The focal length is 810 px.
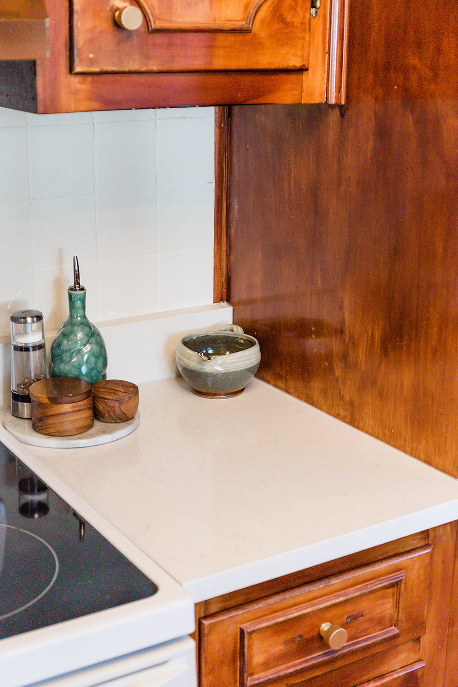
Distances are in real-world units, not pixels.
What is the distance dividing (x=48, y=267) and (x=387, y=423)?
2.19 feet

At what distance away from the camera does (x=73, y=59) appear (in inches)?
41.8

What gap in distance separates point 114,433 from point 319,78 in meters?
0.67

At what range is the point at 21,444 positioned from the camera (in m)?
1.34

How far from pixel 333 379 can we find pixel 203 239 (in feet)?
1.38

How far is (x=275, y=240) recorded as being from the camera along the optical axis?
1522mm

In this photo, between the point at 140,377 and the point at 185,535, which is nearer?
the point at 185,535

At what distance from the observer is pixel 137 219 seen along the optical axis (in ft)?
5.12

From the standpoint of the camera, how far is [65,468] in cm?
127

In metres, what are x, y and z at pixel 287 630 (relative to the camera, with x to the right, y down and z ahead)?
(0.08, 0.39, 1.09)

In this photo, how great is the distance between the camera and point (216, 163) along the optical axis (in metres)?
1.62

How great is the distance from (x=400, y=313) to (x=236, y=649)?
56 centimetres

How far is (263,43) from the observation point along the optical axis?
1201 millimetres

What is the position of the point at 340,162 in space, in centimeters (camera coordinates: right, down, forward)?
(18, -30, 134)

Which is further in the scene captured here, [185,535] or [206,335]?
[206,335]

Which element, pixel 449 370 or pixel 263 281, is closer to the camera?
pixel 449 370

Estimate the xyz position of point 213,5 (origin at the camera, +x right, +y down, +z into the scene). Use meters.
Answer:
(-0.02, -0.48, 1.15)

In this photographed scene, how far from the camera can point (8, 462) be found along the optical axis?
129cm

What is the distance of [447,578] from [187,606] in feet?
1.60

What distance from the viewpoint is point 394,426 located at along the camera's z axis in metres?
1.32
